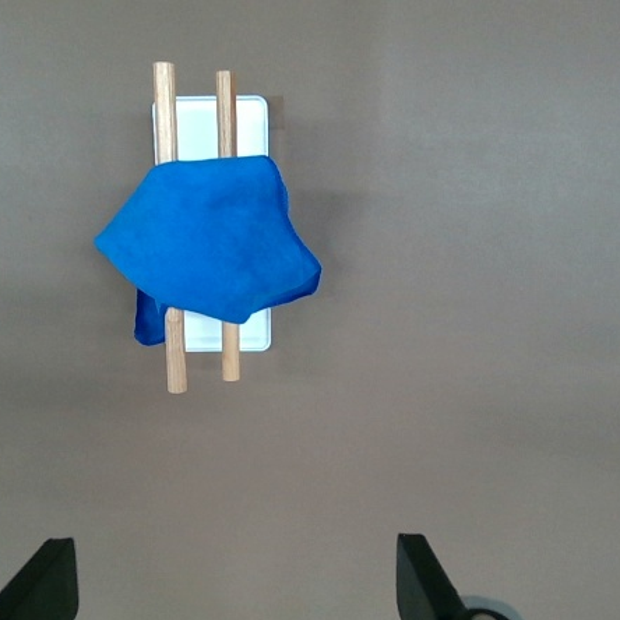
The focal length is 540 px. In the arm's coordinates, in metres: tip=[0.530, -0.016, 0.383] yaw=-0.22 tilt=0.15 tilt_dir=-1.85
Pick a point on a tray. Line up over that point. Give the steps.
Tray: at (250, 127)
Spot straight below the gripper: (266, 312)
Offset right in the image: about -0.011 m
Offset up in the image: about 0.173 m
Image right, in the arm's axes = (cos(yaw), sin(yaw)) = (cos(-0.22), sin(-0.22)) = (0.976, -0.218)
Image up, in the arm's axes = (-sin(yaw), cos(yaw)) = (0.218, 0.976)
Move = offset right * image right + offset up * image up = -0.011 * (0.976, -0.218) + 0.173 * (0.218, 0.976) = (0.027, 0.171) m
New position = tip + move = (0.530, -0.016) + (0.027, 0.171) = (0.557, 0.155) m
Distance to move = sqrt(0.027^2 + 0.171^2) = 0.173 m
Lined up to begin with (within 0.02 m)? 0.173 >= 0.02, so no
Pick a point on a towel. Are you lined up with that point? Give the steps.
Towel: at (211, 252)
Spot straight below the gripper: (266, 312)
Offset right in the image: about -0.036 m
Offset up in the image: about 0.070 m
Image right, in the arm's axes = (cos(yaw), sin(yaw)) = (cos(-0.22), sin(-0.22)) = (0.976, -0.218)
Image up, in the arm's axes = (-sin(yaw), cos(yaw)) = (0.218, 0.976)
Move = offset right * image right + offset up * image up = -0.036 * (0.976, -0.218) + 0.070 * (0.218, 0.976) = (-0.020, 0.076) m
New position = tip + move = (0.530, -0.016) + (-0.020, 0.076) = (0.510, 0.060) m
Distance to move = sqrt((-0.020)^2 + 0.076^2) = 0.079 m
Lined up (within 0.02 m)? 0.079 >= 0.02, so no
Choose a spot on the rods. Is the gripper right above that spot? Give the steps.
Rods: at (173, 355)
Spot straight below the gripper: (266, 312)
Offset right in the image: about -0.070 m
Offset up in the image: about -0.009 m
Image right, in the arm's axes = (cos(yaw), sin(yaw)) = (cos(-0.22), sin(-0.22)) = (0.976, -0.218)
Image up, in the arm's axes = (-sin(yaw), cos(yaw)) = (0.218, 0.976)
Move = offset right * image right + offset up * image up = -0.070 * (0.976, -0.218) + (-0.009) * (0.218, 0.976) = (-0.070, 0.006) m
New position = tip + move = (0.530, -0.016) + (-0.070, 0.006) = (0.460, -0.010) m
Distance to move = sqrt((-0.070)^2 + 0.006^2) = 0.070 m
Lined up (within 0.02 m)? 0.070 >= 0.02, so no
